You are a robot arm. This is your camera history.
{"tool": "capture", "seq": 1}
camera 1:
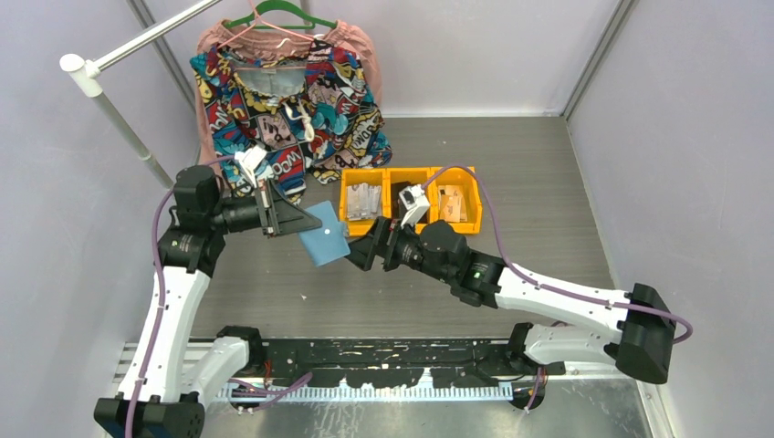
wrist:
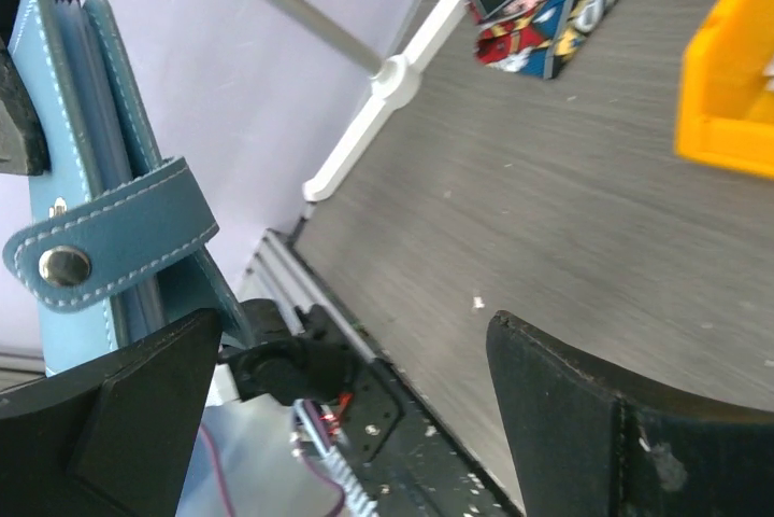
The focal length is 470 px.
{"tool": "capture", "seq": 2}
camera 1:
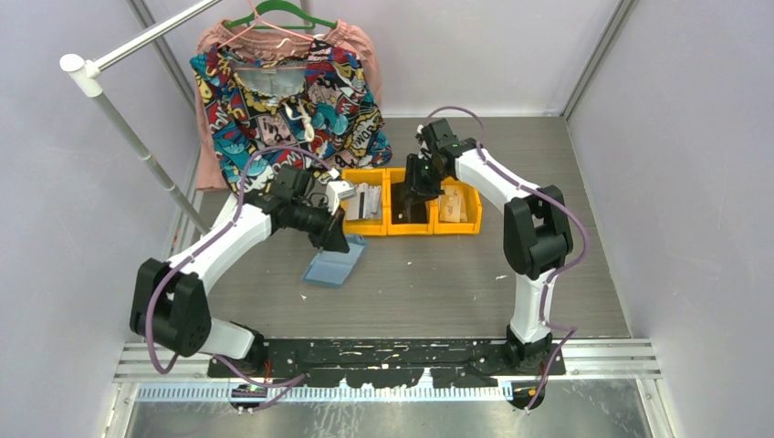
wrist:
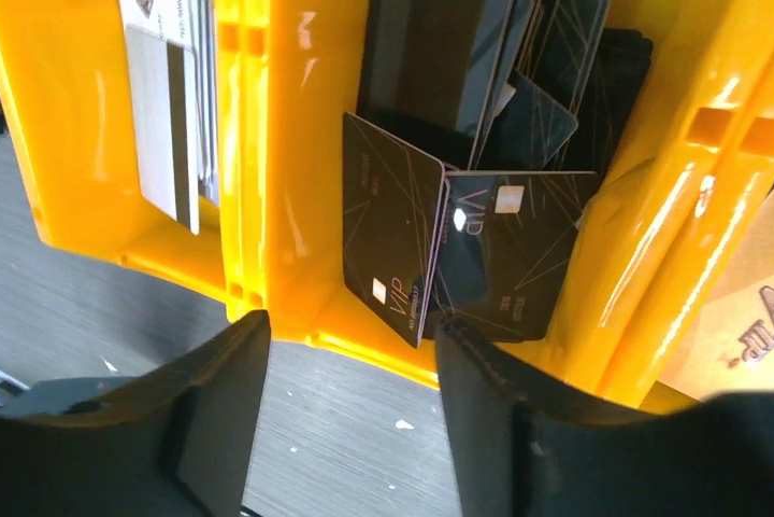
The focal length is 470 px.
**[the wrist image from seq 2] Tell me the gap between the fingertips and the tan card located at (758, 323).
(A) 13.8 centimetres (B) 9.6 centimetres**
(A)

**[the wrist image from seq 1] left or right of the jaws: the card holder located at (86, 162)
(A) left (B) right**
(A)

